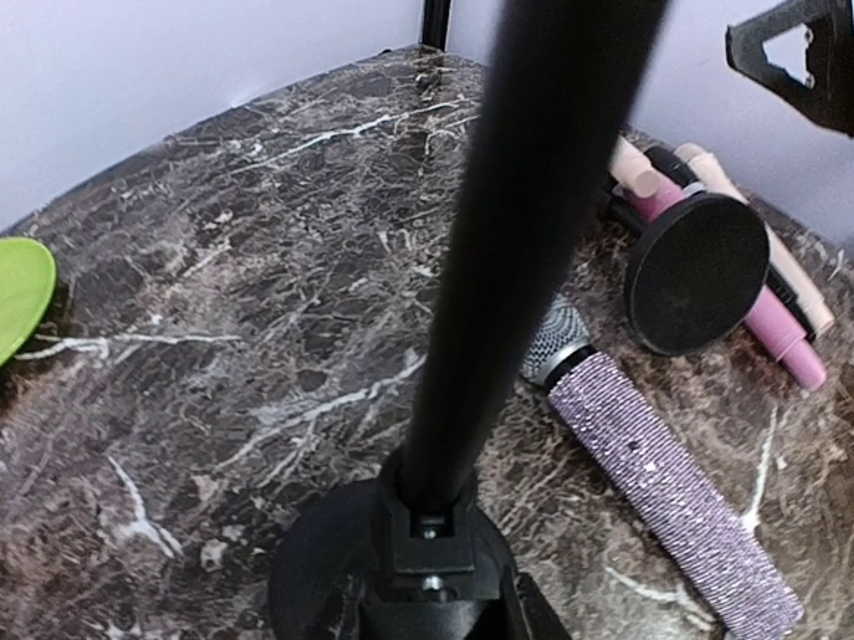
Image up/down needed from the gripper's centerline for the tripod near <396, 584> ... up
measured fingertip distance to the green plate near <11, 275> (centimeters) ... 39.4
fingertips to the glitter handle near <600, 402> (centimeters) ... 17.3
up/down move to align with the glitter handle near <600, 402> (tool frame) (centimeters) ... down 4.4
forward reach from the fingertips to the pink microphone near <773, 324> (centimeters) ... 22.6
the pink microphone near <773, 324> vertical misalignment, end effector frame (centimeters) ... down 3.6
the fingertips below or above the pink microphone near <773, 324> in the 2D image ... below
